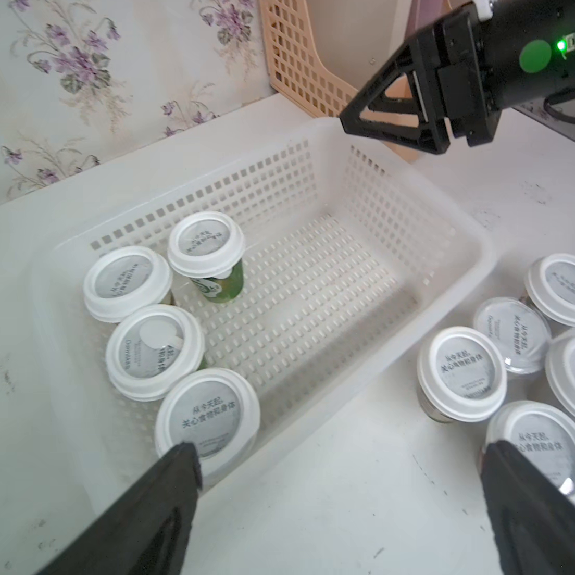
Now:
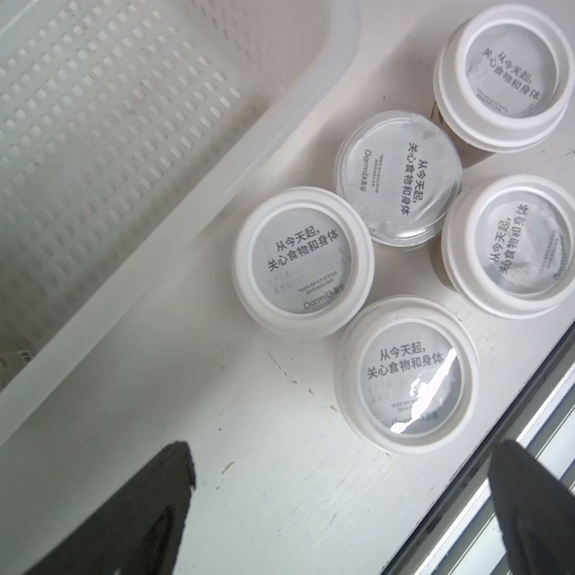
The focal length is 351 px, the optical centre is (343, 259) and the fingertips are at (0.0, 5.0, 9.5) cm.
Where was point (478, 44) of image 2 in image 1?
[549, 269]
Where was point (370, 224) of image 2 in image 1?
[501, 354]
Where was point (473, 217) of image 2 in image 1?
[566, 354]
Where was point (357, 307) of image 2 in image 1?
[499, 402]
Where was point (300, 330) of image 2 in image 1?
[466, 409]
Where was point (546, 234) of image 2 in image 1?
out of view
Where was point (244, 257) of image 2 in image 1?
[432, 359]
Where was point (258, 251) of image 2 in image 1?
[437, 358]
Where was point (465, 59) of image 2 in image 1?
[544, 274]
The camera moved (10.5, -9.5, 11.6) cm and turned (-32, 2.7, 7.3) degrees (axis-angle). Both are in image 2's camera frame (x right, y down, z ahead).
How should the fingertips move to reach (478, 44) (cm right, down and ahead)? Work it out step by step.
Same point in image 1: (549, 269)
Lens distortion: small
Without the rotation = (549, 269) rotated by (32, -2.7, -7.3) degrees = (547, 25)
Shift in x = 547 - 478 = 69 px
Pixels from centre = 547 - 343 = 204 px
Depth = (focal length · move right - pixels from centre · move ahead) / shift = (351 · 10.5 - 204 · 11.6) / 69 = (3685.5 - 2366.4) / 69 = 1319.1 / 69 = 19.1 cm
Right of the camera ≈ 7.4 cm
Down from the camera ≈ -11.0 cm
From the fingertips = (right, down, depth) - fingertips = (7.4, -11.0, 19.1) - (0.0, 5.0, 9.5) = (7.4, -16.0, 9.6) cm
Would closing now pinch that exact spot? no
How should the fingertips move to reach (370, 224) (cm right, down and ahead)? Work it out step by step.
Same point in image 1: (501, 354)
Lens distortion: small
Without the rotation = (501, 354) rotated by (32, -2.7, -7.3) degrees = (483, 133)
Shift in x = 483 - 370 = 113 px
Pixels from centre = 483 - 343 = 140 px
Depth = (focal length · move right - pixels from centre · move ahead) / shift = (351 · 10.5 - 140 · 11.6) / 113 = (3685.5 - 1624) / 113 = 2061.5 / 113 = 18.2 cm
Right of the camera = (x - centre x) · depth / focal length = (370 - 343) · 18.2 / 351 = 1.4 cm
Down from the camera = (y - centre y) · depth / focal length = (224 - 259) · 18.2 / 351 = -1.8 cm
From the fingertips = (right, down, depth) - fingertips = (1.4, -1.8, 18.2) - (0.0, 5.0, 9.5) = (1.4, -6.8, 8.7) cm
Would closing now pinch that exact spot? no
